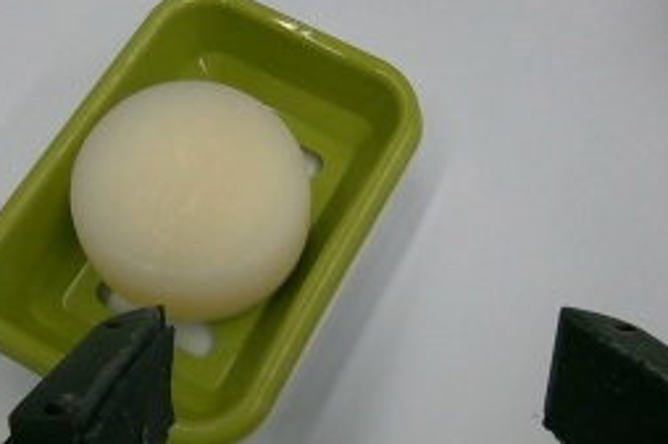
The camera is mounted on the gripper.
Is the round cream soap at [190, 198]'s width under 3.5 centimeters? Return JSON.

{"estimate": false}

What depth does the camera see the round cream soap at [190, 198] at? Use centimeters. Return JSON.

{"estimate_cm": 15.0}

